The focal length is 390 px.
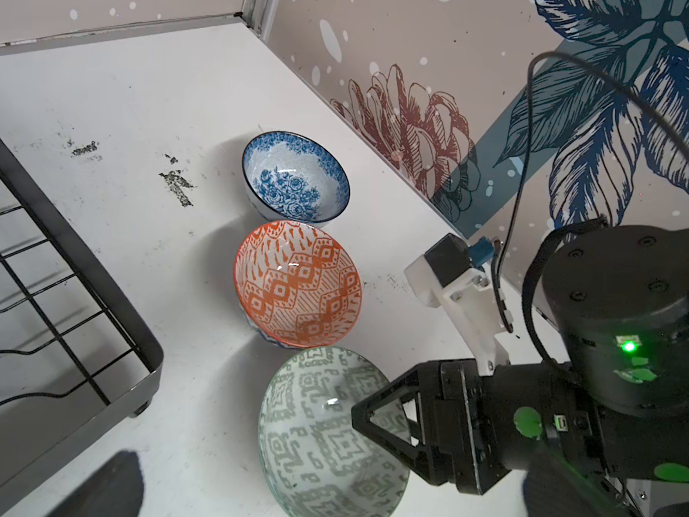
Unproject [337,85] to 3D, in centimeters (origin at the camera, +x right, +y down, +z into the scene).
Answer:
(-1.3, -27.4, 65.8)

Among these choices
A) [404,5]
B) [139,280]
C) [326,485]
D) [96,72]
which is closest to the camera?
[326,485]

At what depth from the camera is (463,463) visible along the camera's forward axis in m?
0.224

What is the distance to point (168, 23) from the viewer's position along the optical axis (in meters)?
0.558

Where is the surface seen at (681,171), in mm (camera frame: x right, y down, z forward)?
(374, -92, 450)

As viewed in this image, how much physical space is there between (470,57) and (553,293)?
434mm

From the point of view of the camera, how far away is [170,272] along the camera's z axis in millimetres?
352

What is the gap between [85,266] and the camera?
0.274 meters

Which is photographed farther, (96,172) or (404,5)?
(404,5)

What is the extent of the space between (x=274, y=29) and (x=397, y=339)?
0.557 meters

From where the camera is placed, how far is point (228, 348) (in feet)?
1.118

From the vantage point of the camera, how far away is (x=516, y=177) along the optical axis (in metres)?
0.558

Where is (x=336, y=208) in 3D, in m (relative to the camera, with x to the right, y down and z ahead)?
(-0.010, -0.054, 0.443)

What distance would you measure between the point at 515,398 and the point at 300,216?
0.918 ft

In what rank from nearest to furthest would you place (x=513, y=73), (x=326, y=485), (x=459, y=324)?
(x=459, y=324) < (x=326, y=485) < (x=513, y=73)

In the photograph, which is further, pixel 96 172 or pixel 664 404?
pixel 96 172

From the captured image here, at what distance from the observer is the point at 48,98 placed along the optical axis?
1.284ft

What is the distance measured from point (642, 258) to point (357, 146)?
0.446m

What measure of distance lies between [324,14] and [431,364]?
1.835ft

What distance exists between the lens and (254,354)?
347mm

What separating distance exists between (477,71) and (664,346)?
45.1cm

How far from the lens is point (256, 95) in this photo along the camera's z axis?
540 millimetres

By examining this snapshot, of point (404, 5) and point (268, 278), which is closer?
point (268, 278)
